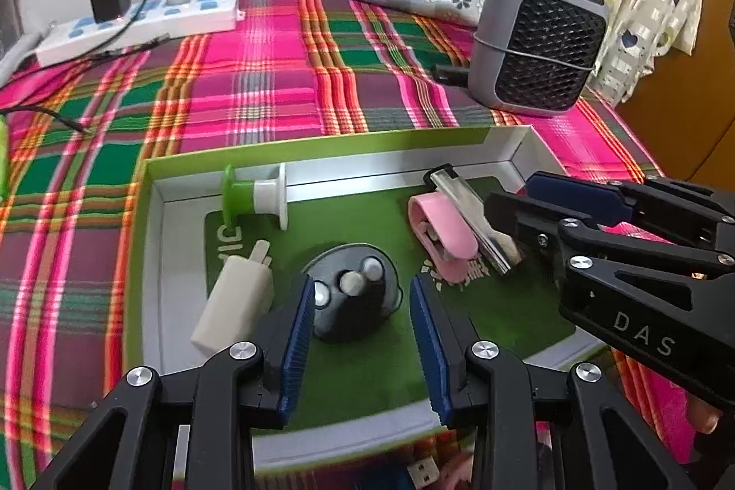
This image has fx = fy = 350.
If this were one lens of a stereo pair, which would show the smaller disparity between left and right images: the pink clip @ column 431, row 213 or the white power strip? the white power strip
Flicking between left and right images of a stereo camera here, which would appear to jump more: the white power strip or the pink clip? the pink clip
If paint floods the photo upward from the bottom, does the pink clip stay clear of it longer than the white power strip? no
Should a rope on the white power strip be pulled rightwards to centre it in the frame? yes
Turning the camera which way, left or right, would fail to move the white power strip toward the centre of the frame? right
